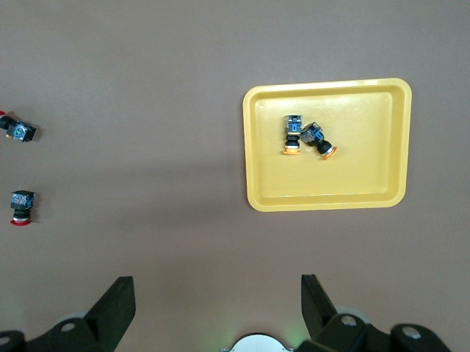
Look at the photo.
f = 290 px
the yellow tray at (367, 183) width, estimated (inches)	13.3
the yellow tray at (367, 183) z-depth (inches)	24.4
